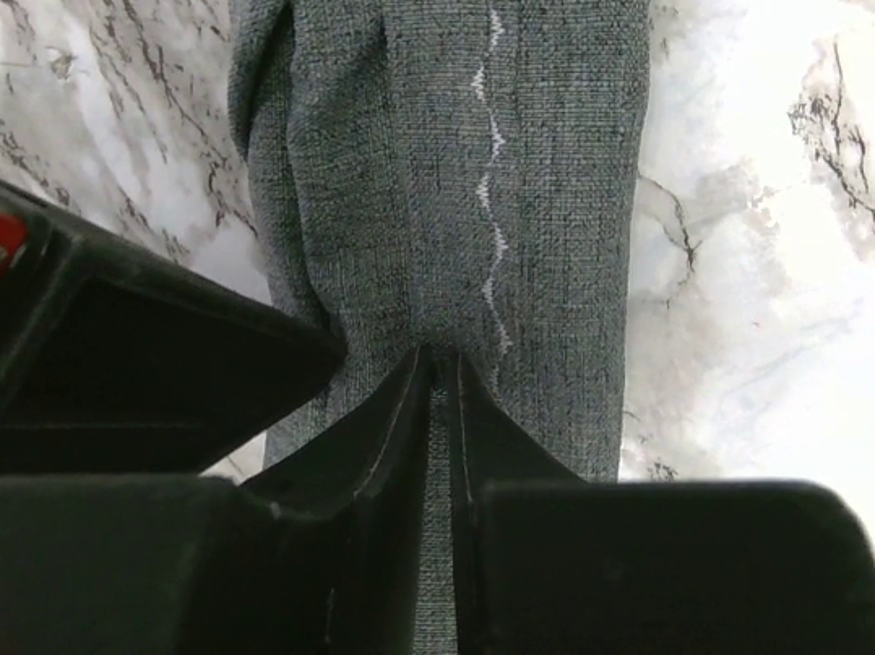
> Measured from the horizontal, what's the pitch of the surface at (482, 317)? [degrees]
2
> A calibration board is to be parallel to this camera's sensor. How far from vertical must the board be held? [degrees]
67
